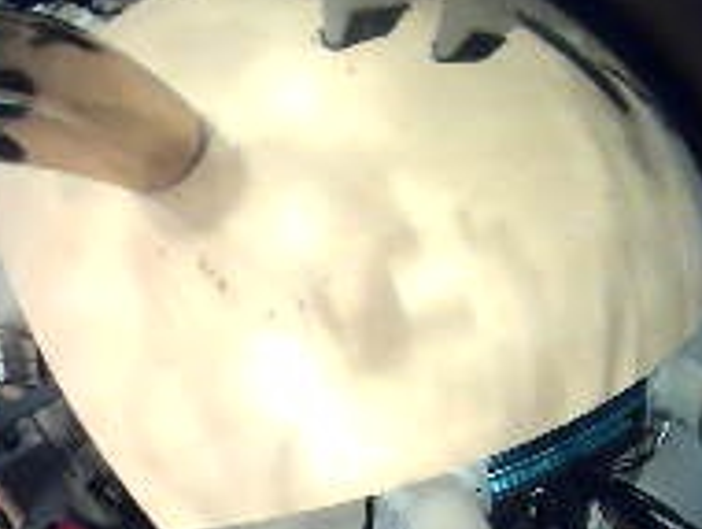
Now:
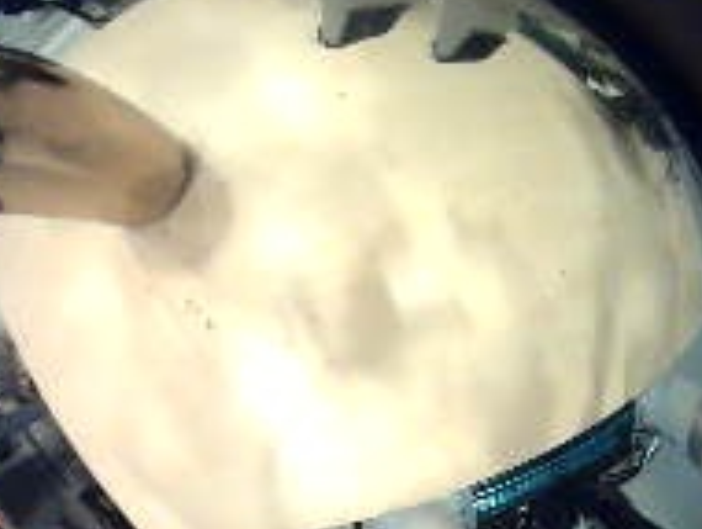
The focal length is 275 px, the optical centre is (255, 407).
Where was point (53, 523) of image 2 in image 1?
[58, 511]
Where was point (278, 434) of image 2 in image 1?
[290, 400]
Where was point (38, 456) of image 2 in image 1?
[46, 446]
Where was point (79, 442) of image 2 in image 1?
[85, 414]
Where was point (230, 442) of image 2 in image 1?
[240, 409]
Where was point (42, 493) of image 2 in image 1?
[48, 482]
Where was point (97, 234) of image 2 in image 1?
[110, 207]
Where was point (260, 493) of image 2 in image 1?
[269, 466]
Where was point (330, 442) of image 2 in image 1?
[343, 408]
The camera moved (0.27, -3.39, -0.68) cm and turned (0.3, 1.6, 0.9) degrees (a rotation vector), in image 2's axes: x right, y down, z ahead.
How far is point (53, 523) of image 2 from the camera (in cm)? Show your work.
Same point in image 1: (58, 511)
Lens distortion: too large to triangulate
Depth by eye ~ 177.1 cm
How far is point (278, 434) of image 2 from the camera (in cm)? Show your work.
Same point in image 1: (290, 400)
Lens distortion: small
With the camera's turn undone = (290, 400) rotated by (-0.3, -1.6, -0.9) degrees = (282, 401)
Disparity in y = 401 - 434 = -33 px
Pixels from centre = 401 - 407 = -6 px
Depth = (focal length * move down - pixels from centre * move ahead) / disparity = (275 * (-3.39) - (-6) * (-0.68)) / (-33) = (-932.25 - 4.08) / (-33) = -936.33 / (-33) = 28.4 cm
